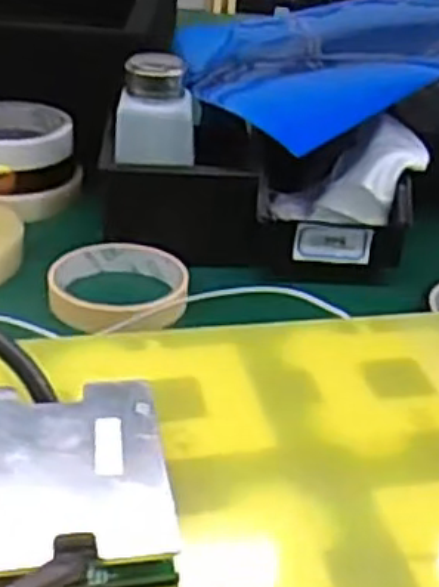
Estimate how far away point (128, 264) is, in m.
0.540
